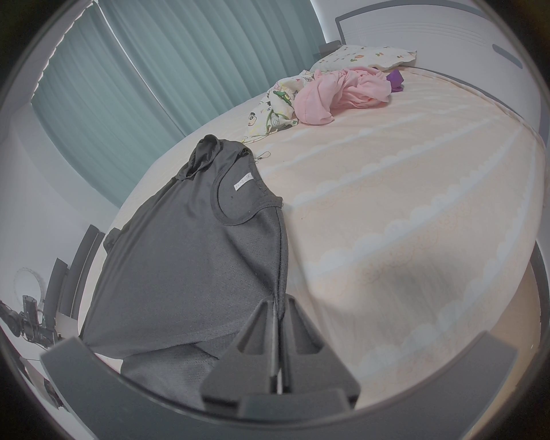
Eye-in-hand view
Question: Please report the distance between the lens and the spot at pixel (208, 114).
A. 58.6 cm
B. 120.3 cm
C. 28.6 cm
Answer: B. 120.3 cm

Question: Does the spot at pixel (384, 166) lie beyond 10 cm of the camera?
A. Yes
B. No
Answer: A. Yes

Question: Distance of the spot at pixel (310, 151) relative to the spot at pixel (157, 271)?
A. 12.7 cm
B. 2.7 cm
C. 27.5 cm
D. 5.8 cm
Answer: C. 27.5 cm

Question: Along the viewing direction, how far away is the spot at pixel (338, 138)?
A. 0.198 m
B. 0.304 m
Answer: A. 0.198 m

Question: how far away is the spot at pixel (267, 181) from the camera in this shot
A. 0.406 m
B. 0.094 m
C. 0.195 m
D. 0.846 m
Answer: C. 0.195 m

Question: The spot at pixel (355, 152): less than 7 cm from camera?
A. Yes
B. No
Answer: B. No

